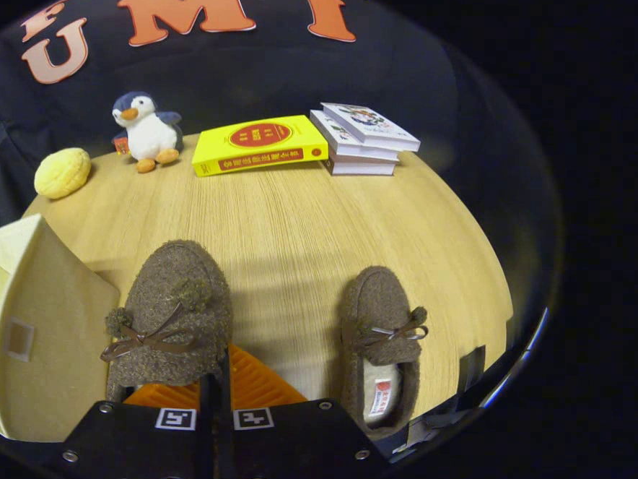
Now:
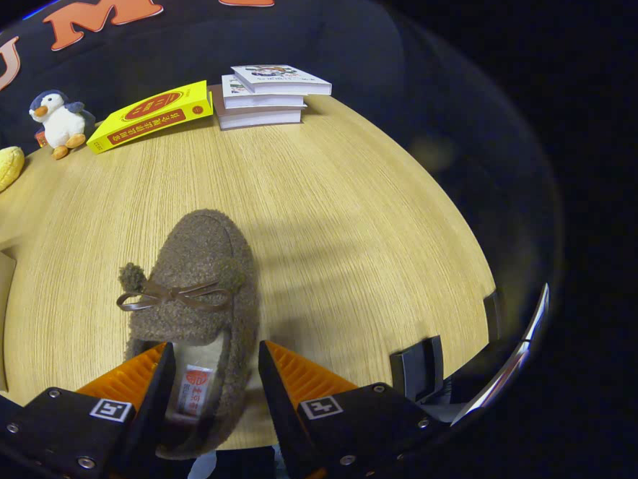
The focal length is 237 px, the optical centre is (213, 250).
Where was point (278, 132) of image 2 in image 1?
[379, 185]
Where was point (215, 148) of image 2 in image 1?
[334, 194]
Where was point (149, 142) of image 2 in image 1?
[263, 175]
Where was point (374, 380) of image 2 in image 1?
[449, 383]
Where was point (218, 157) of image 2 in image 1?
[340, 205]
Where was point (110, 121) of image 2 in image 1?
[208, 141]
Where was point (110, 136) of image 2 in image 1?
[221, 161]
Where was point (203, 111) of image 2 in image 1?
[320, 154]
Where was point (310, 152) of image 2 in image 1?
[408, 209]
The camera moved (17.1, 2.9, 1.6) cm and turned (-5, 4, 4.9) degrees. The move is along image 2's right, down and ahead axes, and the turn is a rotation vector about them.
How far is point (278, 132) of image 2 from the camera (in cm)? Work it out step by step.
In image 1: (379, 185)
Lens distortion: too large to triangulate
Depth ≈ 34.7 cm
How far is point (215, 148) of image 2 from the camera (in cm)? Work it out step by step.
In image 1: (334, 194)
Lens distortion: too large to triangulate
Depth ≈ 34.6 cm
